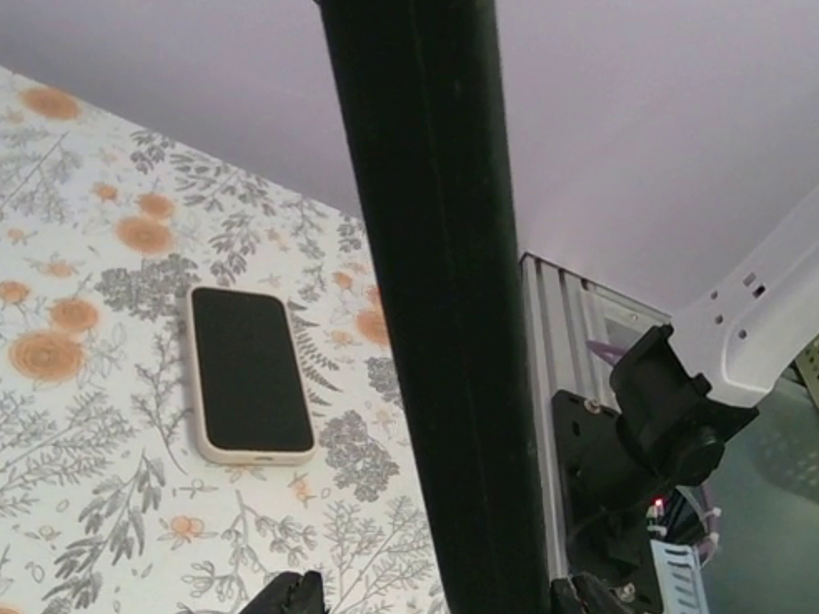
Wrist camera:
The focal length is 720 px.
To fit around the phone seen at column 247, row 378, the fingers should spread 74 millimeters.
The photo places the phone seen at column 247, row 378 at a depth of 480 millimeters.
